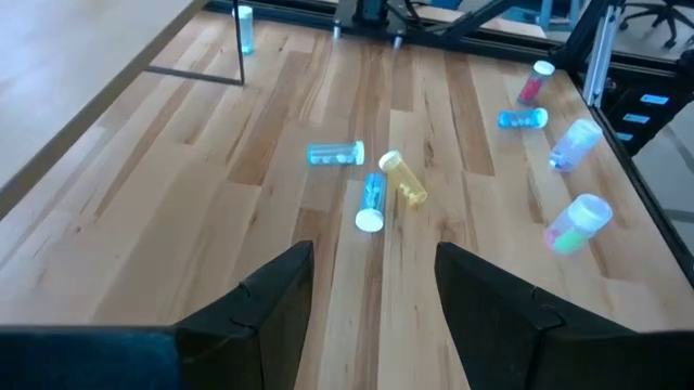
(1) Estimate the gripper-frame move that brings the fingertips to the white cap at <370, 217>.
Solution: 0.9 centimetres to the right / 7.7 centimetres down / 21.4 centimetres forward
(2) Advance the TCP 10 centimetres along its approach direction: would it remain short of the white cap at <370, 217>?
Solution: Yes
